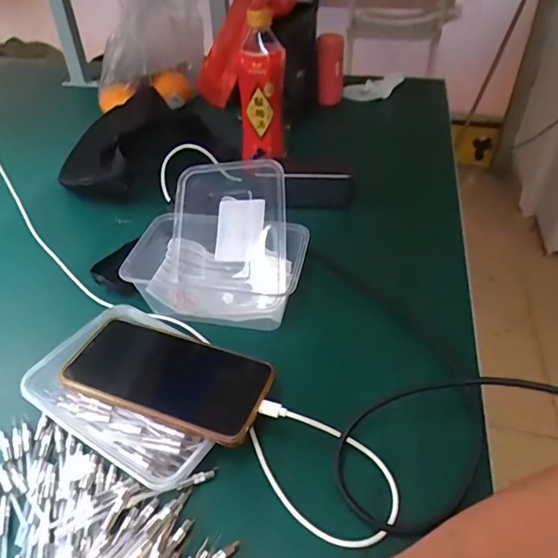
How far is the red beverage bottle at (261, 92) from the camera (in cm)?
67.3
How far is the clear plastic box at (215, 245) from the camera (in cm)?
51.9
